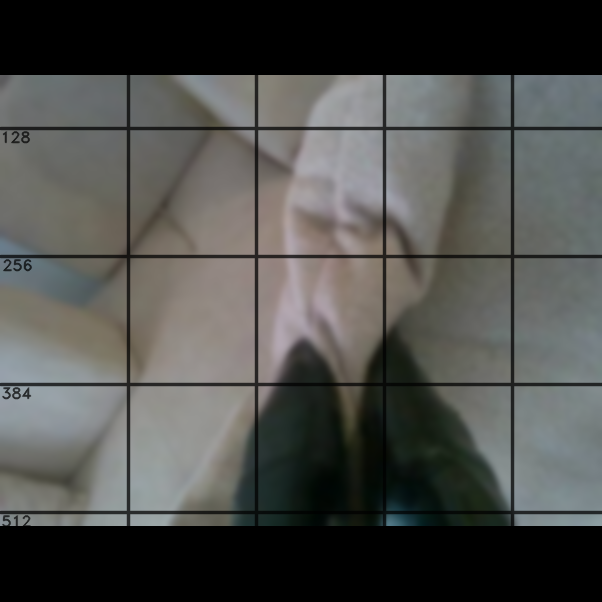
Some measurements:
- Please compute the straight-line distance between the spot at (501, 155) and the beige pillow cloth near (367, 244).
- 3 cm.
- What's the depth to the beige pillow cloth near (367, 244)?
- 7 cm.
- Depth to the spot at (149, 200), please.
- 97 cm.
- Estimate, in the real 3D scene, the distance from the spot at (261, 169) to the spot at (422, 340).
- 80 cm.
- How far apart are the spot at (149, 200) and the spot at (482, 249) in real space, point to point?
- 102 cm.
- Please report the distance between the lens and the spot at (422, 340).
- 9 cm.
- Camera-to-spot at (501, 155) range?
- 8 cm.
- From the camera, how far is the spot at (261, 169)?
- 83 cm.
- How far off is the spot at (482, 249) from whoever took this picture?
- 8 cm.
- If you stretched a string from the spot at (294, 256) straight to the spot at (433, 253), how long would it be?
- 3 cm.
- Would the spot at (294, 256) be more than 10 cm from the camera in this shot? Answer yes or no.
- No.
